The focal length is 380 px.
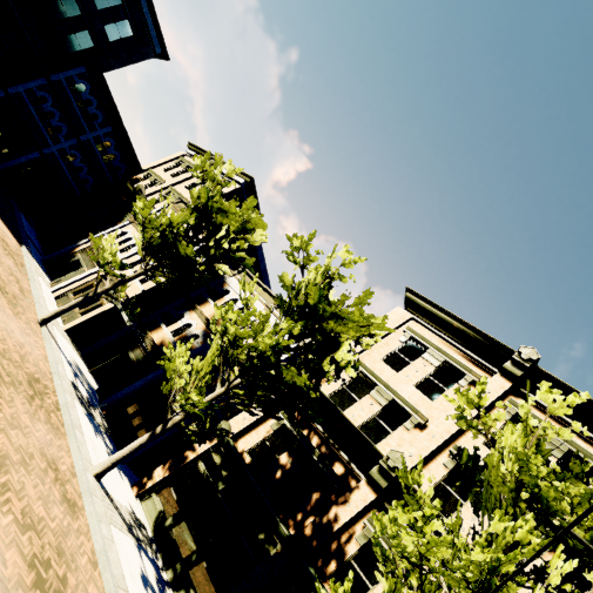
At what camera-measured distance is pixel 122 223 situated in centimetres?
2445

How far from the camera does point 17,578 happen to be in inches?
199

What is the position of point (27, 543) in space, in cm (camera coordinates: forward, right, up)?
(577, -454, -418)

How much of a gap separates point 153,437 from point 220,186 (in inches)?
420

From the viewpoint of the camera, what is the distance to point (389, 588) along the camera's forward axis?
24.0 ft

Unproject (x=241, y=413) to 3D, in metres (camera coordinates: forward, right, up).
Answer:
(15.16, -2.30, -4.91)

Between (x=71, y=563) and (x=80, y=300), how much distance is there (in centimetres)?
1077

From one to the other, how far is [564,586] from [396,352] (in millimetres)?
10043

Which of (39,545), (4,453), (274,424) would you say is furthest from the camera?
(274,424)

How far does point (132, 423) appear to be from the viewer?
1514 centimetres

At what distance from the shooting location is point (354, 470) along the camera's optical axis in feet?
43.1

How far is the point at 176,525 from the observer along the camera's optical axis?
1236 cm

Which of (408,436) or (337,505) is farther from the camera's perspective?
(408,436)

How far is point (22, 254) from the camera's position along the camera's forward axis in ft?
62.2

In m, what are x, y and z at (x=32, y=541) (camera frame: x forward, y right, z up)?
(5.91, -4.57, -4.25)

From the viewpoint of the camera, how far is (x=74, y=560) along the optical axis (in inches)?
270

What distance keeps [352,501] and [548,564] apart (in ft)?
19.4

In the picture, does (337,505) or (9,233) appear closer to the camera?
(337,505)

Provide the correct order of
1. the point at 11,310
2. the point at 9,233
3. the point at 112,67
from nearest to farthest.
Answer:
the point at 11,310 < the point at 9,233 < the point at 112,67

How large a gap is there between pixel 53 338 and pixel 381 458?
1347cm

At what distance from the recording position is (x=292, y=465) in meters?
13.6

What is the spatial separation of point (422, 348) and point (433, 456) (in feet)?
16.5

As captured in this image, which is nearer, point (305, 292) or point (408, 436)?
point (305, 292)
